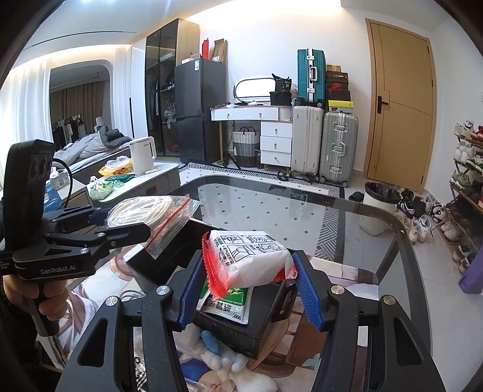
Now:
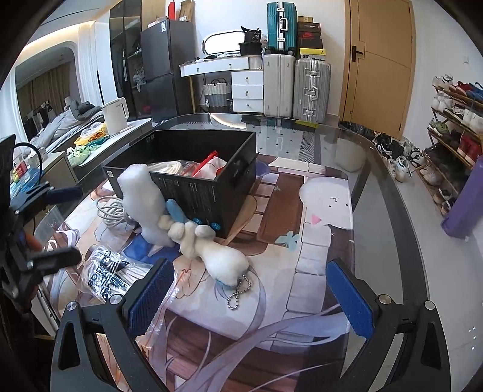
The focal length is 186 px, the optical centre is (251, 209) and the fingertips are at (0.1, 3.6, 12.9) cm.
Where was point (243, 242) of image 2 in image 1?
[272, 364]
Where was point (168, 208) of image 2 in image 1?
[203, 337]
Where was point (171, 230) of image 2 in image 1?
[209, 362]
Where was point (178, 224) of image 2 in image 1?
[214, 357]
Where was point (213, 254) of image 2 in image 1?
[246, 383]
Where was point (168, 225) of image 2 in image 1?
[202, 350]
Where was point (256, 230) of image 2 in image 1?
[286, 352]
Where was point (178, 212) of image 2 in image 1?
[214, 343]
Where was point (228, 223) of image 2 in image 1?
[261, 349]
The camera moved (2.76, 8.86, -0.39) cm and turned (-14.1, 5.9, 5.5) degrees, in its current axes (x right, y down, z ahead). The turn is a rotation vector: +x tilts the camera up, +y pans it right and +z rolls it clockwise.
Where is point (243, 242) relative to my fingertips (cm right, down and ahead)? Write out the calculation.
Match in image 1: (272, 364)
Lens distortion: too large to triangulate
Estimated depth ≈ 18.5 cm
Right of the camera ≈ -0.7 cm
Down from the camera ≈ 3.4 cm
Offset = (right, down, depth) - fingertips = (-0.7, 3.4, 18.5) - (0.1, 3.6, 12.9) = (-0.8, -0.2, 5.6) cm
Between the fingers? no
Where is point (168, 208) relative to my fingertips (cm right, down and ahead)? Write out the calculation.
Match in image 1: (203, 337)
Lens distortion: too large to triangulate
Estimated depth ≈ 15.9 cm
Right of the camera ≈ -7.6 cm
Down from the camera ≈ -0.1 cm
Offset = (right, down, depth) - fingertips = (-7.6, -0.1, 15.9) - (0.1, 3.6, 12.9) = (-7.7, -3.7, 3.0) cm
Between the fingers? no
